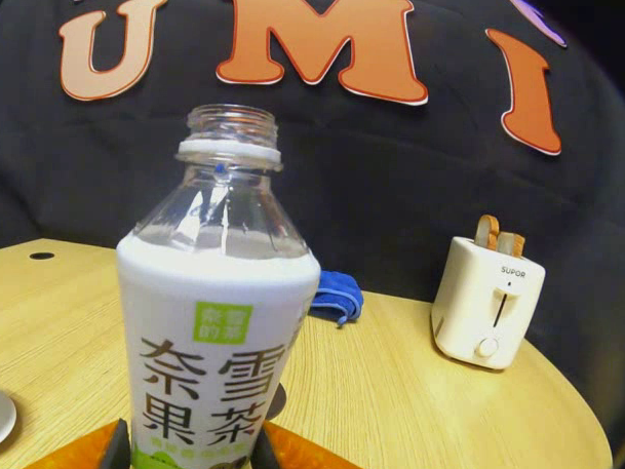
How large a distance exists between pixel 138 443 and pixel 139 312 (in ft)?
0.211

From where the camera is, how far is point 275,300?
7.1cm

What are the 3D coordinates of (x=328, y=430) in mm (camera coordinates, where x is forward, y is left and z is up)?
(213, -26, -164)

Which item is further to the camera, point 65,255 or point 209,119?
point 65,255

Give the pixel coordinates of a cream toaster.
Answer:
(487, 304)

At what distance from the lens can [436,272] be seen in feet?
1.777

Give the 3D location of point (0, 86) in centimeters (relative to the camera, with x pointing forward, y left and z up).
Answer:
(46.3, 68.3, 48.6)

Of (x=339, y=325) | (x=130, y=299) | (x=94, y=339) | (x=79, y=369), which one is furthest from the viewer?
(x=339, y=325)

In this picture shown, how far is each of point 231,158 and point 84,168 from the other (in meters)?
0.605

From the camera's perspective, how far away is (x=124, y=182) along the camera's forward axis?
0.520m

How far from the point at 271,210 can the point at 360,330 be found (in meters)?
0.367

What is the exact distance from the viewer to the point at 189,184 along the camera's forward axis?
0.081 metres

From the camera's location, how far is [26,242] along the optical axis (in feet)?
1.668

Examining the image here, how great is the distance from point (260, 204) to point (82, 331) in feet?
0.998

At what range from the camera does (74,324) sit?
268 mm

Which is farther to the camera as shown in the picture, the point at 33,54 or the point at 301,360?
the point at 33,54

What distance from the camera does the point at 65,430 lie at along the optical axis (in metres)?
0.132

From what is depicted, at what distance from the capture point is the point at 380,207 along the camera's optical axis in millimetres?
514

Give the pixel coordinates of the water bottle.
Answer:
[212, 339]
